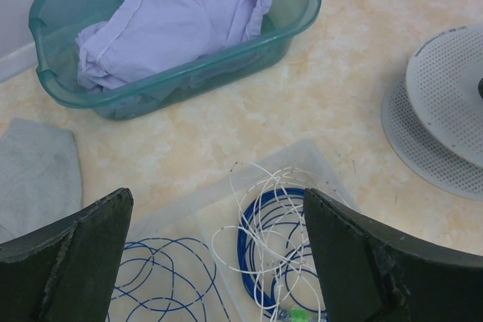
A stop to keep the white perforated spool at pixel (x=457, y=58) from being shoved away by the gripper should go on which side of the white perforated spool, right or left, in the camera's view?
Right.
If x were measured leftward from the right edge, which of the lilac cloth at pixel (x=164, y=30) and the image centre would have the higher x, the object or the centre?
The object.
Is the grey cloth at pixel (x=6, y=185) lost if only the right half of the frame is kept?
Yes.
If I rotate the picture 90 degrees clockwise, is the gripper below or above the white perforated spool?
Above.
